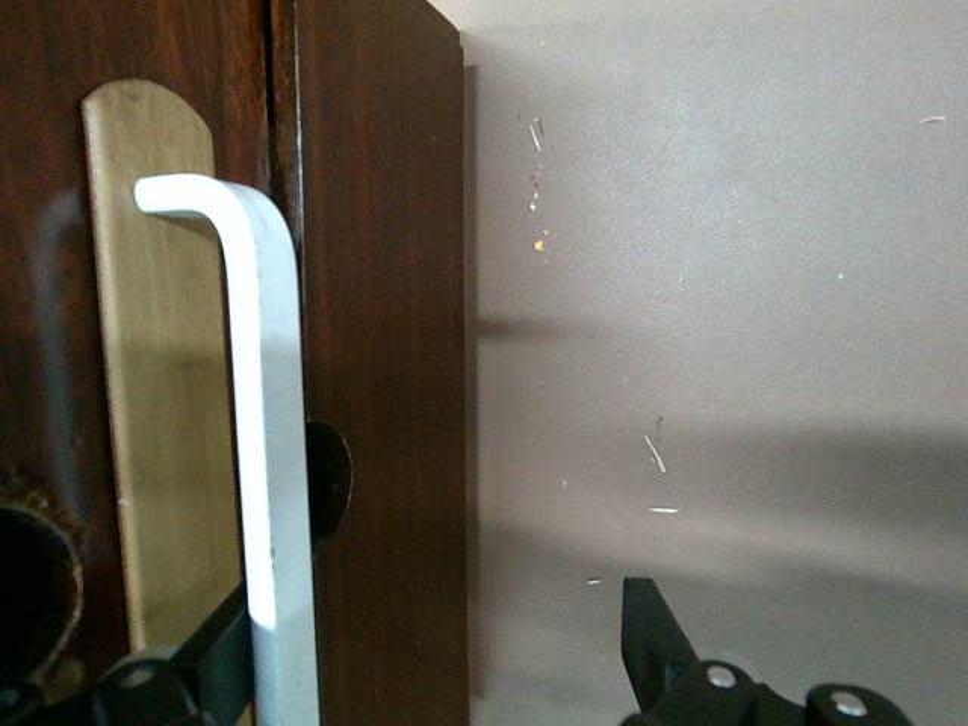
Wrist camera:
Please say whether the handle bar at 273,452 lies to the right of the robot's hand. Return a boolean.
false
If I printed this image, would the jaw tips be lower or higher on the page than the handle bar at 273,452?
lower
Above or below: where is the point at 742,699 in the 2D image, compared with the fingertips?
below
